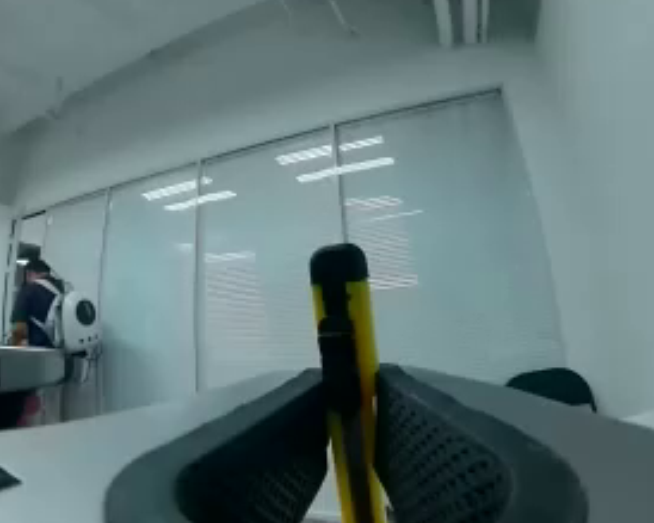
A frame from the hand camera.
From where the picture was taken, the spot at (239, 15) is about 2.84 m away.
Looking through the camera, the spot at (192, 201) is about 2.77 m away.
The spot at (531, 321) sits 1.78 m from the camera.
Comparing the spot at (151, 87) with the spot at (519, 37), the nearer to the camera is the spot at (519, 37).
Seen from the camera, the spot at (614, 72) lies at a depth of 1.01 m.
